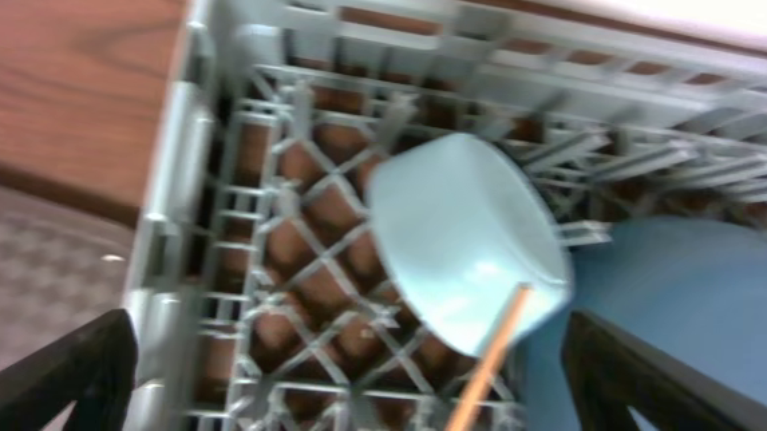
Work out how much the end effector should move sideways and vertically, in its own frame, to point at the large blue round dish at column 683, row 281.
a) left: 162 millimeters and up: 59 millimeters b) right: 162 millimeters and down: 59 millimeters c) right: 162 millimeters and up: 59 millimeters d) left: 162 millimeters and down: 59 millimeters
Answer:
b
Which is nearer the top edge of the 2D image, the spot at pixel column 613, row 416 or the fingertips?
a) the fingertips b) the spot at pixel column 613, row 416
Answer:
a
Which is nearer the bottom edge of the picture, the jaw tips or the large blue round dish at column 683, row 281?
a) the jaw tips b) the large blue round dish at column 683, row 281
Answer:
a
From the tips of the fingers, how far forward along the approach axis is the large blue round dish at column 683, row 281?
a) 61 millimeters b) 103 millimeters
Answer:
b
